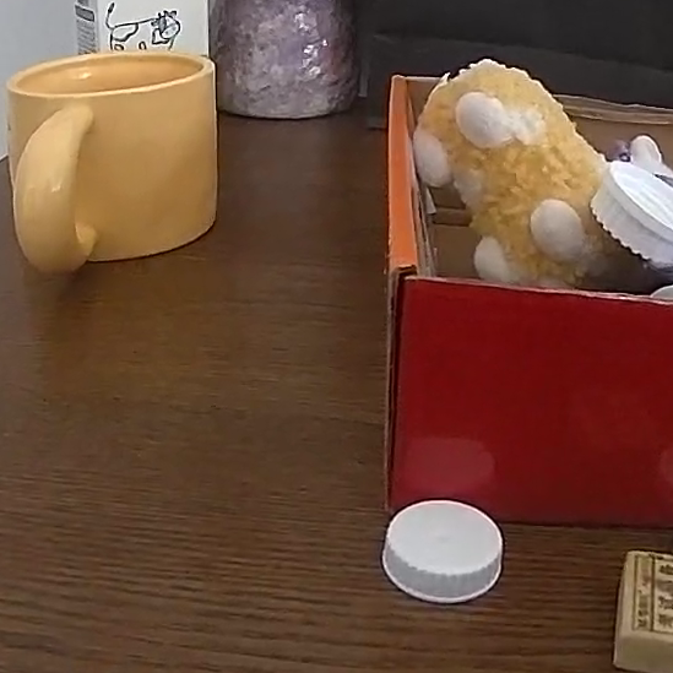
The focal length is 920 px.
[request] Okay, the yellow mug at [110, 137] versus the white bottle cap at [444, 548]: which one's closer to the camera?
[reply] The white bottle cap is closest.
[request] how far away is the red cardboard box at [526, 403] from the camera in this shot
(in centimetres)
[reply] Roughly 22.4 cm.
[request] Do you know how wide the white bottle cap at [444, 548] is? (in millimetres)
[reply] I'd say 29 mm.
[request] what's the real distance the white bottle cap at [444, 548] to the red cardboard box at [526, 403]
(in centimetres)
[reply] I get 4.1 cm.
